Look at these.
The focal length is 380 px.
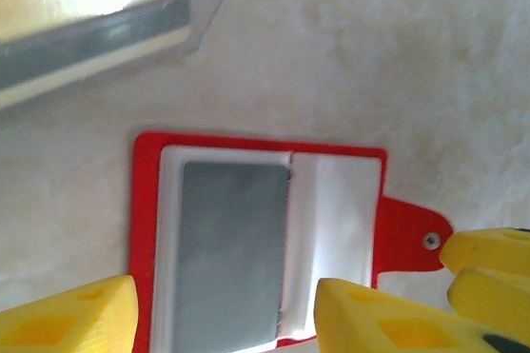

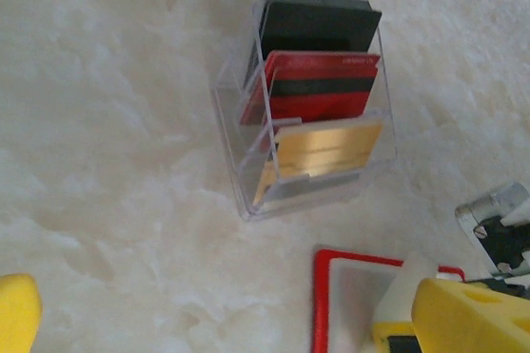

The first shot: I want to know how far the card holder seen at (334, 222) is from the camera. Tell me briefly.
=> The card holder seen at (334, 222) sits about 0.200m away.
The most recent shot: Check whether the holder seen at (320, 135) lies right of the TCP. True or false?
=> True.
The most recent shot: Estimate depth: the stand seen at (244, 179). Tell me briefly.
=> 0.239m from the camera.
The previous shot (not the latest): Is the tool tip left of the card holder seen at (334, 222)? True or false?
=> True.
